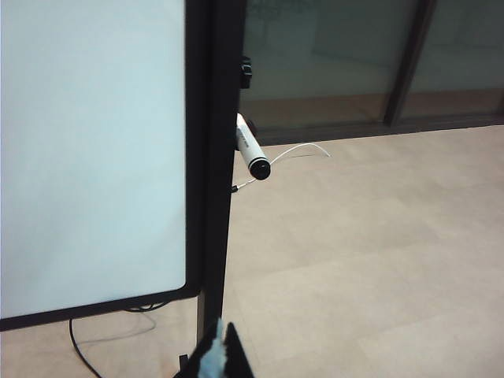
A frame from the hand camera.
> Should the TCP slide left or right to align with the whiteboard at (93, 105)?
Left.
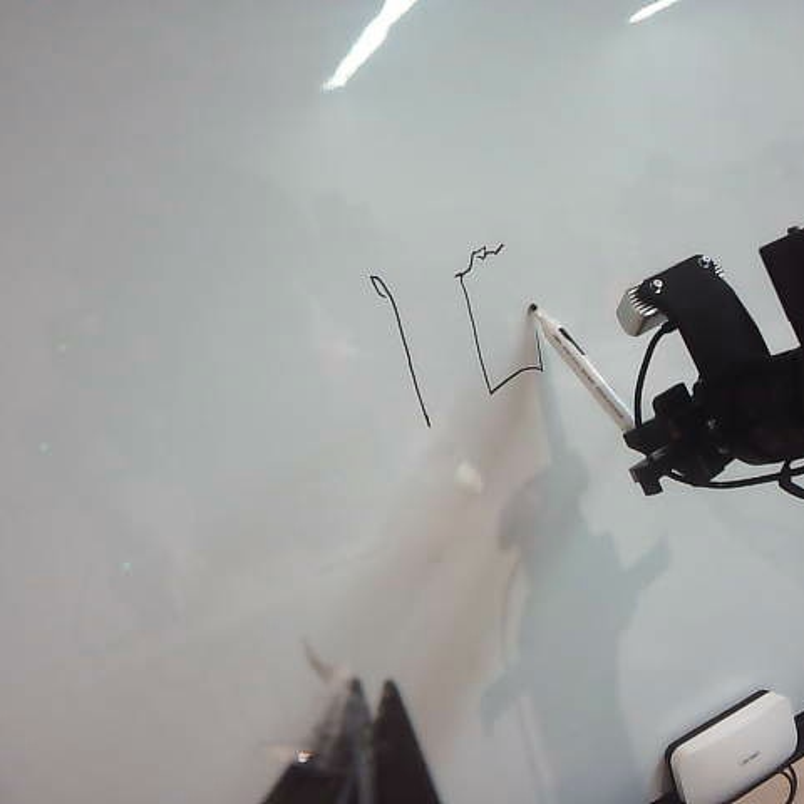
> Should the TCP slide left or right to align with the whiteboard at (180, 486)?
Left.
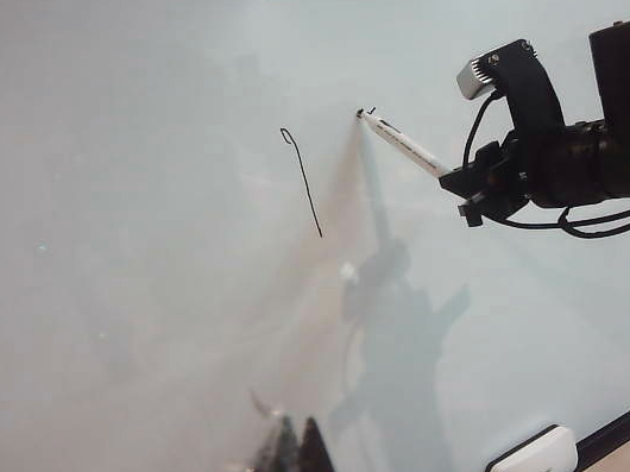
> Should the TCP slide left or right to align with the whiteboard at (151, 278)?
Left.
